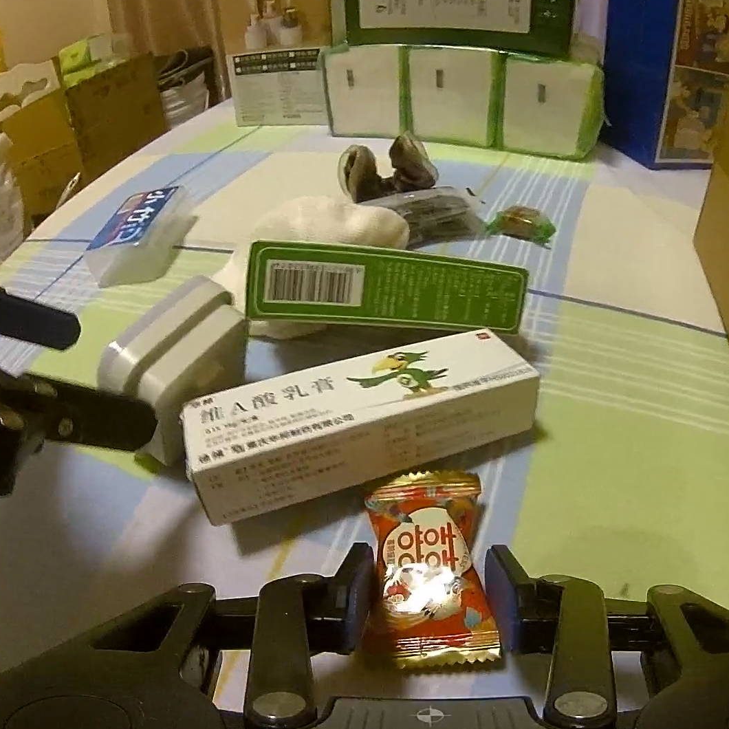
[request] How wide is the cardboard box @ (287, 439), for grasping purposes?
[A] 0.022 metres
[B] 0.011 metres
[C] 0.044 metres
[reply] [C]
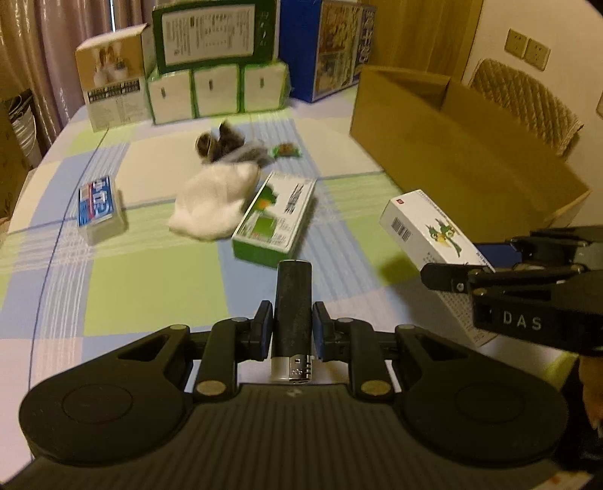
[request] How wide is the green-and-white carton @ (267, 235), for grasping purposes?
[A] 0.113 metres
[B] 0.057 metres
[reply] [B]
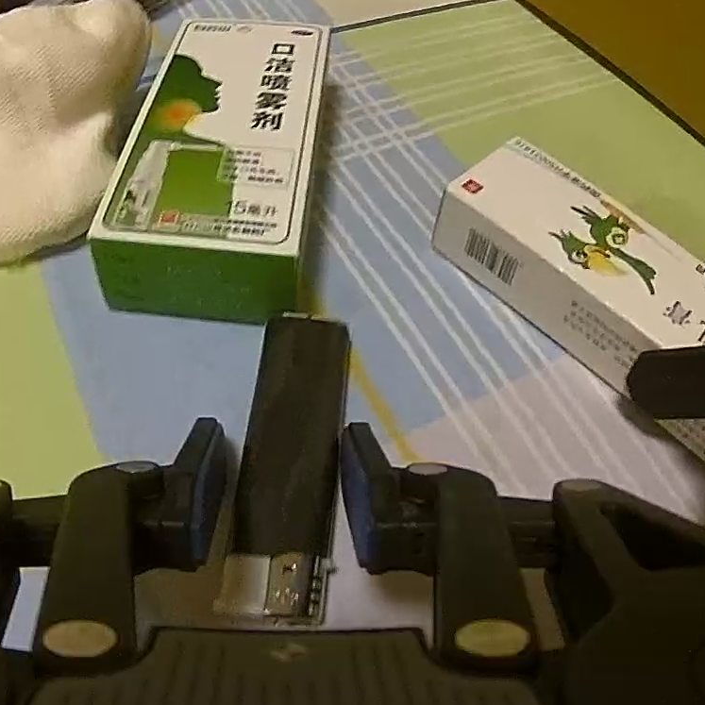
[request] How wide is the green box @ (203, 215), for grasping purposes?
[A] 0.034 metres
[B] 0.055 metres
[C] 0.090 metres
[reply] [B]
